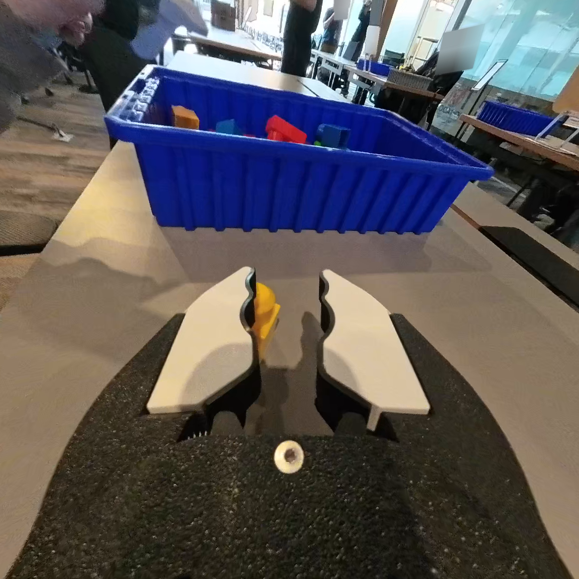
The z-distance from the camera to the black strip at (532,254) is 39.4 cm.
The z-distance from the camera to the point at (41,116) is 220.3 cm.
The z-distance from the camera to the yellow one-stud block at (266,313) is 15.3 cm.
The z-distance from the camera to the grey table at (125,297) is 19.9 cm.
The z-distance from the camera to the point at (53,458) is 12.6 cm.
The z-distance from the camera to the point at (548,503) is 15.4 cm.
